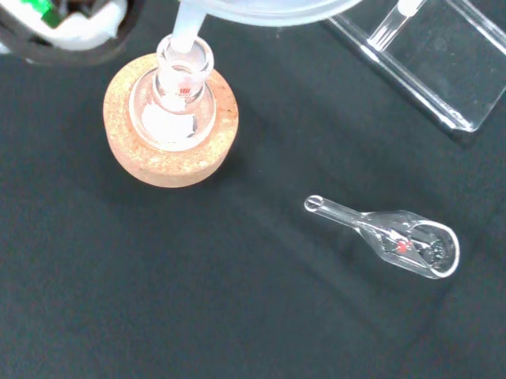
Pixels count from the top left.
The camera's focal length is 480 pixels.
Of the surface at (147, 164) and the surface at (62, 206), the surface at (62, 206) is lower.
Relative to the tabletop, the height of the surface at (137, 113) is 3 centimetres.
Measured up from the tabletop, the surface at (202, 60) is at 9 centimetres.
